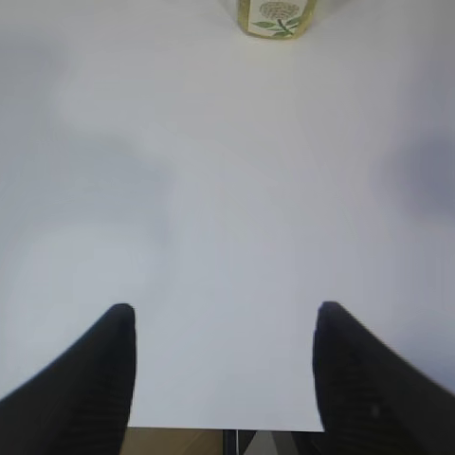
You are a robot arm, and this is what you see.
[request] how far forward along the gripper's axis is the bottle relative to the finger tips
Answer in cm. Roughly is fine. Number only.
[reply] 28
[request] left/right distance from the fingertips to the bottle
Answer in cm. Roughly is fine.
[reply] right by 4
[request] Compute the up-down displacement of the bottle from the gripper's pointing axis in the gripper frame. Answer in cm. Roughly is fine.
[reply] up by 8
